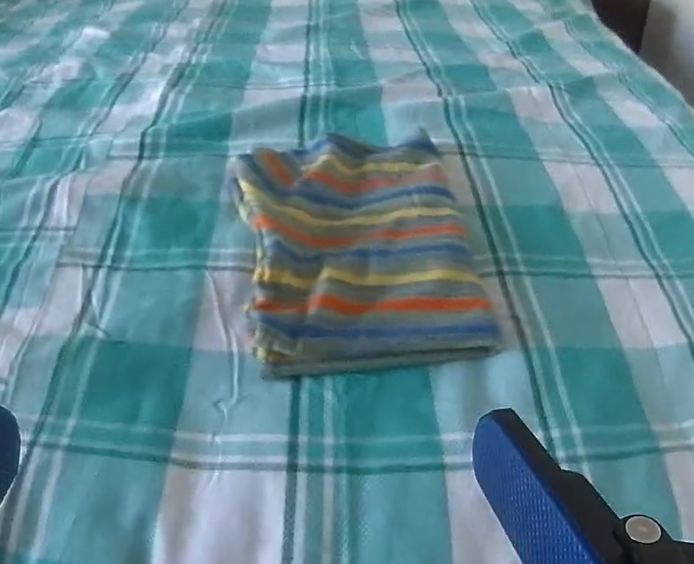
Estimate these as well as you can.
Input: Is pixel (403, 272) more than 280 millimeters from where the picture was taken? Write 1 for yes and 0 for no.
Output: 1
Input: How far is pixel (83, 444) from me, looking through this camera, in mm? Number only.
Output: 318
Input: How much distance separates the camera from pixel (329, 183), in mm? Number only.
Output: 513
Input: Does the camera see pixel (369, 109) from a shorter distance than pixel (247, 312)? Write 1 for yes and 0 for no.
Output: 0
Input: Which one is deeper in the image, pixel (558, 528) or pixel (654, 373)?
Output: pixel (654, 373)
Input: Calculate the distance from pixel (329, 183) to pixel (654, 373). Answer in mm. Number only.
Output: 343
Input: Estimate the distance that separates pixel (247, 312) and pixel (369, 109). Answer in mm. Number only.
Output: 336
